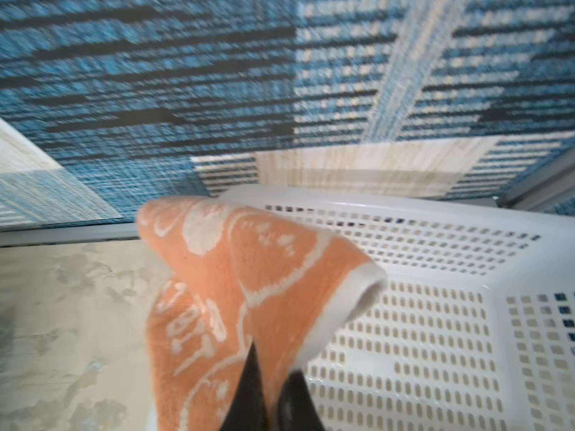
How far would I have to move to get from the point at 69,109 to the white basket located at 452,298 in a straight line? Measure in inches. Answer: 16.4 inches.
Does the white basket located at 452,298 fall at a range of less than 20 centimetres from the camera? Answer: No.
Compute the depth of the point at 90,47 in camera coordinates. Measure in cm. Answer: 15.0 centimetres.
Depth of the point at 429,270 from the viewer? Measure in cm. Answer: 29.1 centimetres.
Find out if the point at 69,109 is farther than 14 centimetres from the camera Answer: Yes.
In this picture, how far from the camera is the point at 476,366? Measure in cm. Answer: 26.3 centimetres.
